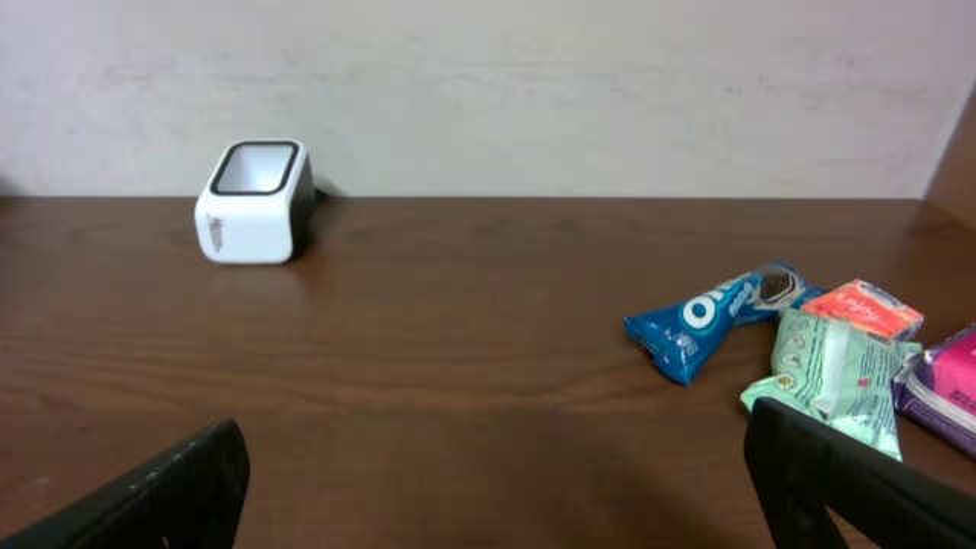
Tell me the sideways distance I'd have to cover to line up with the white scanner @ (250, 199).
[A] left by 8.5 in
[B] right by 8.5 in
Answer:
A
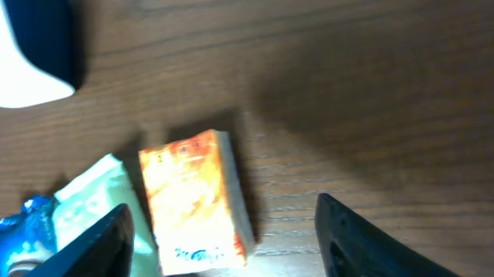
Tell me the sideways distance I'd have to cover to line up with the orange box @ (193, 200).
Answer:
Left by 0.5 in
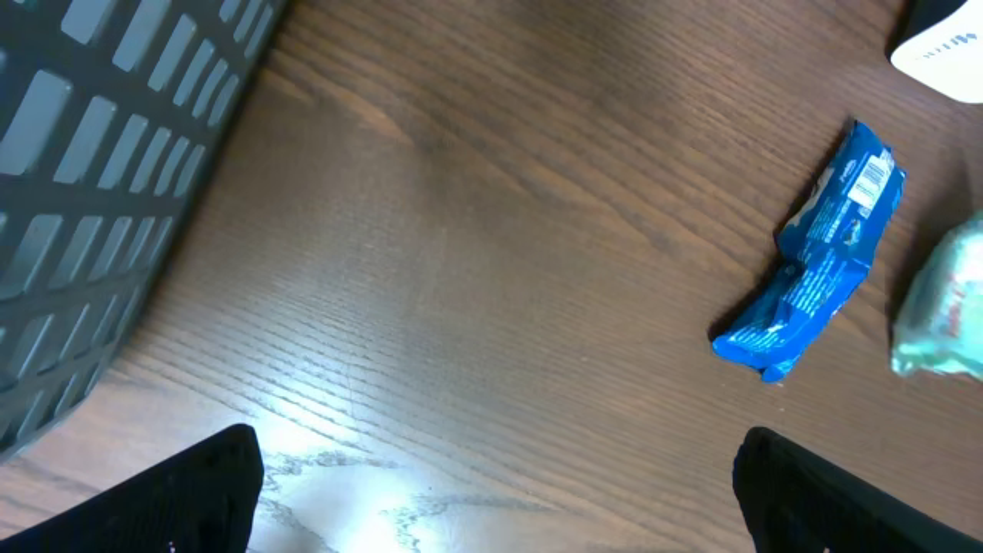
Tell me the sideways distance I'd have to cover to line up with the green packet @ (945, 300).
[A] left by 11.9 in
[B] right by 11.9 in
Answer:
B
